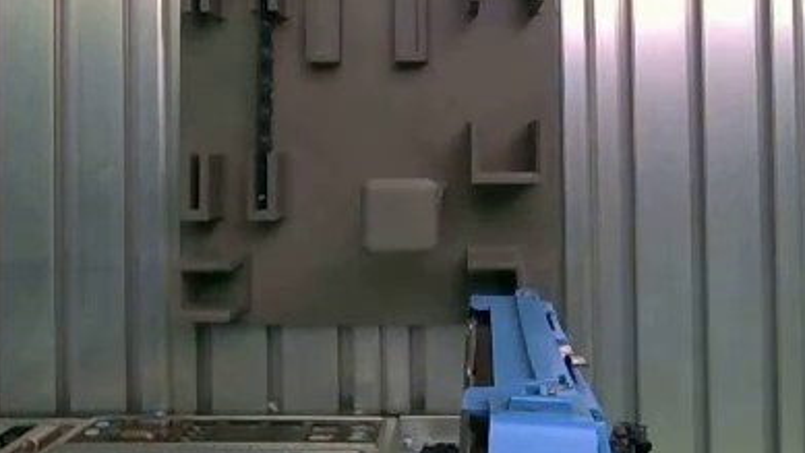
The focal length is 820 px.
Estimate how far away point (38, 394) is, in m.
0.450
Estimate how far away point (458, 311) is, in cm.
44.9
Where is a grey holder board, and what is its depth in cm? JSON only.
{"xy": [369, 75], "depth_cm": 44.7}
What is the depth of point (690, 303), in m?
0.457
